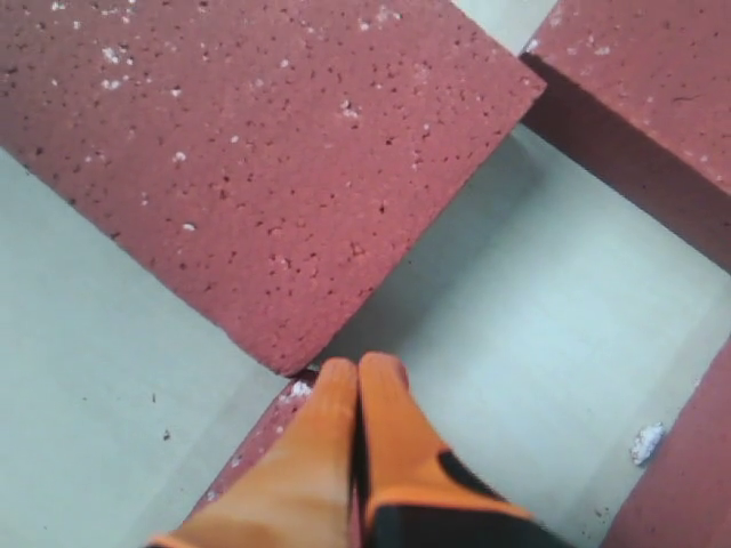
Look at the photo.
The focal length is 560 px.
Q: How deep is the speckled brick located at [267, 148] relative to the fingertips, in the gripper's pointing direction, in cm? Roughly is fine. Leave out the unit.
A: 6
Q: Is the gripper pointing at the speckled brick located at [267, 148] tightly enough, meaning within 3 centimeters? (yes/no)
A: No.
